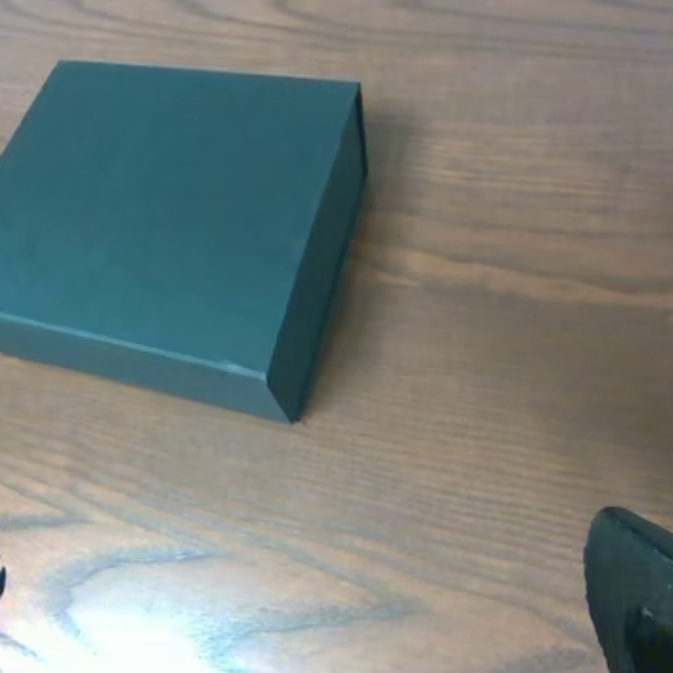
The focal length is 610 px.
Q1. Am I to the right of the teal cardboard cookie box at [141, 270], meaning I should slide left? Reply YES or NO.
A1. YES

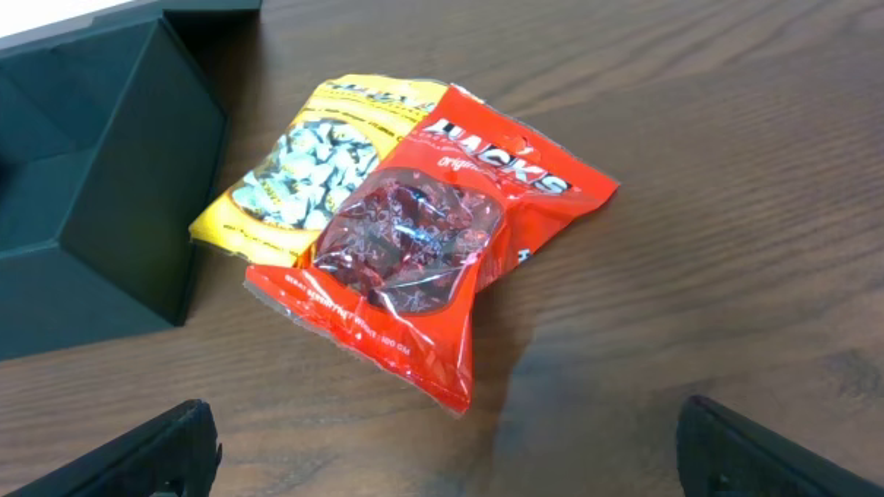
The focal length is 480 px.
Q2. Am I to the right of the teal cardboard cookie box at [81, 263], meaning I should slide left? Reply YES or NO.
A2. YES

